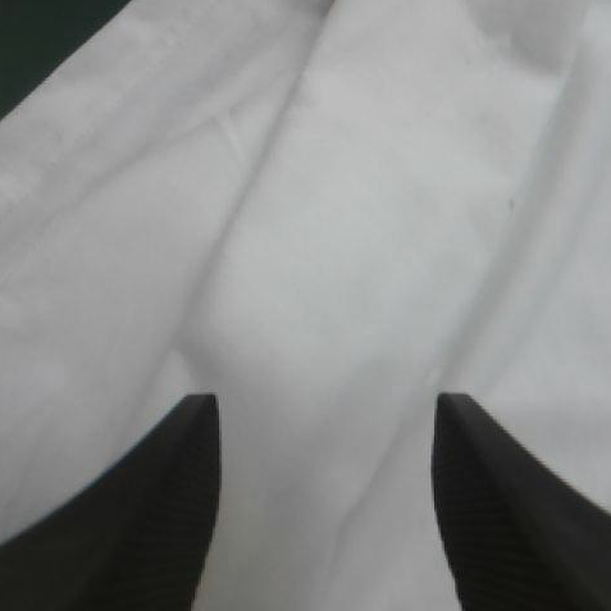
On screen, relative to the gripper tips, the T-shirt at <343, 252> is higher.
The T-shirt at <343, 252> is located 6.1cm from the end effector's fingertips.
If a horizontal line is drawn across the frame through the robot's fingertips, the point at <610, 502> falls below it.
